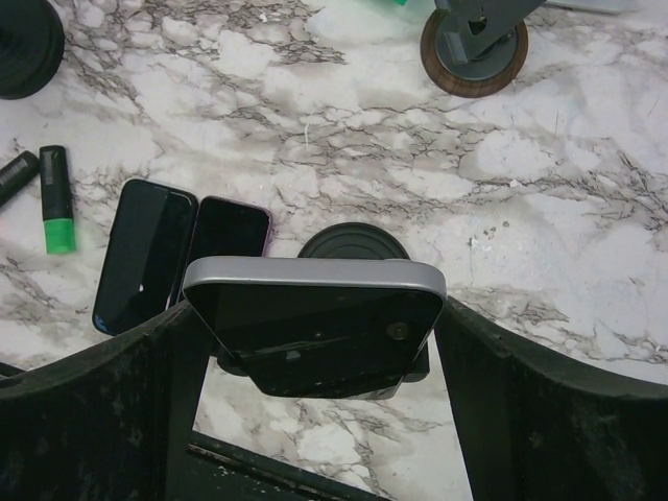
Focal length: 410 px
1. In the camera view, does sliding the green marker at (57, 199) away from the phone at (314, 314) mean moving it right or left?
left
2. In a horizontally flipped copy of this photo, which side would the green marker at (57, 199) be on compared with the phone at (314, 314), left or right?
right
